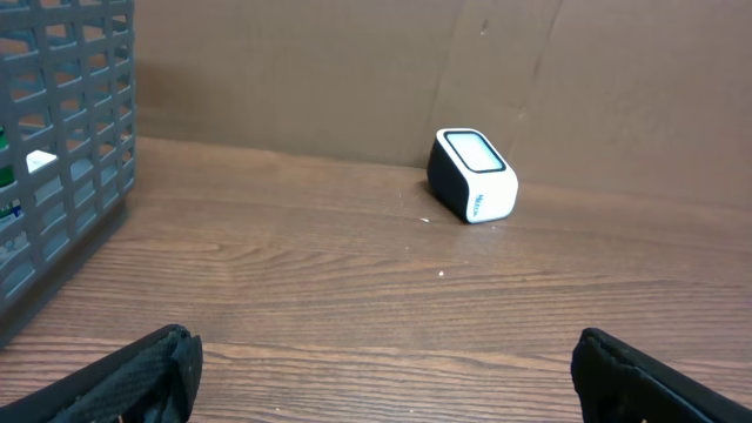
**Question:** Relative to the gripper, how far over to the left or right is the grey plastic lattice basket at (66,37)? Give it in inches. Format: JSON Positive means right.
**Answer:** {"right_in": -7.8}

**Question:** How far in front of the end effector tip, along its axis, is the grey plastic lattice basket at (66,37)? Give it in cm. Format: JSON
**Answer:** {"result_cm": 19.4}

